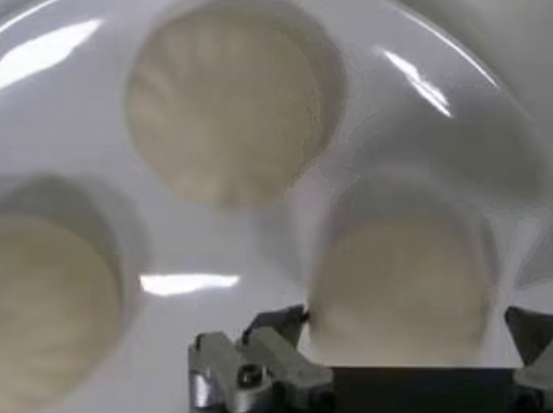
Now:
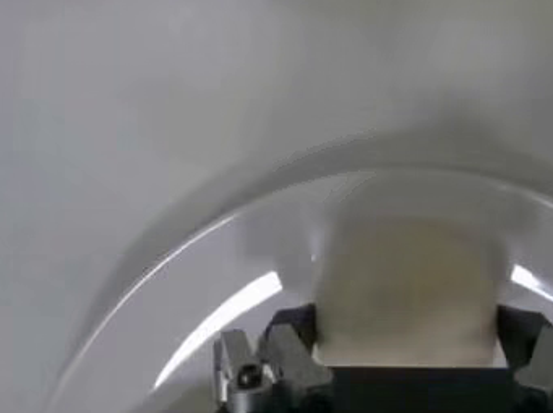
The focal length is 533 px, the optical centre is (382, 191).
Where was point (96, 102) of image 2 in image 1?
out of view
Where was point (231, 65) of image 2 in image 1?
out of view
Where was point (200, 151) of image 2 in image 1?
out of view
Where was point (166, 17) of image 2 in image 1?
out of view
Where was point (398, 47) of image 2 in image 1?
out of view
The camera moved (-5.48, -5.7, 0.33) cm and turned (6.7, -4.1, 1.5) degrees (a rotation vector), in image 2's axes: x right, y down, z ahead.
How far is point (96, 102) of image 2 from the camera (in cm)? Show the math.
Match in image 1: out of view, so can't triangulate
Depth by eye ≈ 25.3 cm
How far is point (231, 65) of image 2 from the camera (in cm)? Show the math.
Match in image 1: out of view, so can't triangulate
Depth by eye ≈ 25.5 cm
